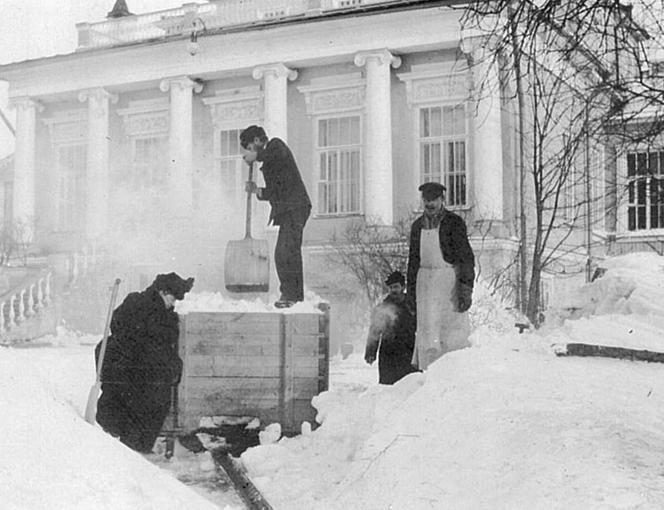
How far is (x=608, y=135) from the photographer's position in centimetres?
807

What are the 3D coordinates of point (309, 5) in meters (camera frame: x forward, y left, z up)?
(19.19, 0.47, 5.26)

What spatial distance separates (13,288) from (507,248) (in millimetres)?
8782

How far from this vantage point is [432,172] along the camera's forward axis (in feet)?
59.8

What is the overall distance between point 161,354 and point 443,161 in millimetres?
11780

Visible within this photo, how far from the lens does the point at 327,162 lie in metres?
19.3

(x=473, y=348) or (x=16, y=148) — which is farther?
(x=16, y=148)

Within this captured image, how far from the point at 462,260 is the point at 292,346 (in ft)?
5.16

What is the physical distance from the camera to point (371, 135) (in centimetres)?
1797

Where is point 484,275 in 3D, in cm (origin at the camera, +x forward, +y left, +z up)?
(1538, -258, -35)

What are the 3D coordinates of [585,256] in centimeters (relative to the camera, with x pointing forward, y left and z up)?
(1938, -540, -3)

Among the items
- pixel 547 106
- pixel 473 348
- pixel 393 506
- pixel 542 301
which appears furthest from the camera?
pixel 542 301

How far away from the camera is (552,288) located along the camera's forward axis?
1730cm

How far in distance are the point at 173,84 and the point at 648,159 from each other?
43.5 ft

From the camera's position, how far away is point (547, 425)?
4930 mm

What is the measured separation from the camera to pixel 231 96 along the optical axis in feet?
65.7

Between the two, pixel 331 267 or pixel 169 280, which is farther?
pixel 331 267

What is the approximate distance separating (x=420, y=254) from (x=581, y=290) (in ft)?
15.8

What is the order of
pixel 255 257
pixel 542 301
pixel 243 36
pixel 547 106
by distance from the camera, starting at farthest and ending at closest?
pixel 243 36 > pixel 542 301 > pixel 547 106 > pixel 255 257

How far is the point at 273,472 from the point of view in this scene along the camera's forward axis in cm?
630

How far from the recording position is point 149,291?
7273 millimetres

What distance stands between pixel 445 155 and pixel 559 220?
8.81 feet
